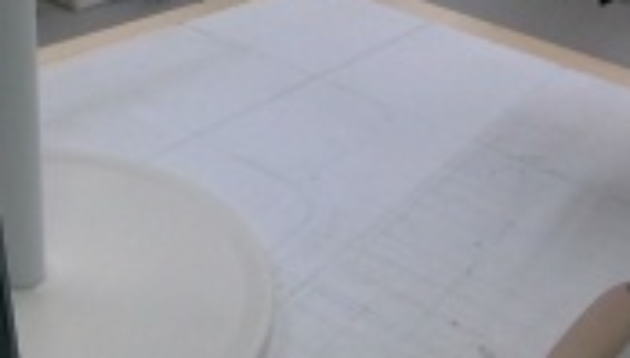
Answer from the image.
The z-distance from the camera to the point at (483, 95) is 59.0 centimetres.
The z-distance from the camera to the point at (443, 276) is 38.5 centimetres.
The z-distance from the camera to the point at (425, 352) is 33.5 centimetres.
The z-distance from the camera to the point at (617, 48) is 260.0 centimetres.
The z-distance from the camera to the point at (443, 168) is 48.3 centimetres.
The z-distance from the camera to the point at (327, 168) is 46.1 centimetres.
